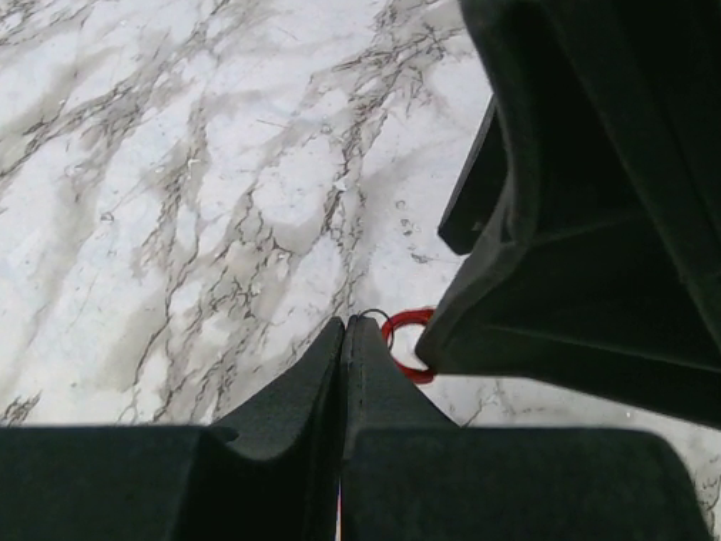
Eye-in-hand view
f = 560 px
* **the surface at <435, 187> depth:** 13 inches
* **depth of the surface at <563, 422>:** 10 inches
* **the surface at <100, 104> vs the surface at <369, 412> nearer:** the surface at <369, 412>
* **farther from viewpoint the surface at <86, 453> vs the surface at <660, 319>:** the surface at <660, 319>
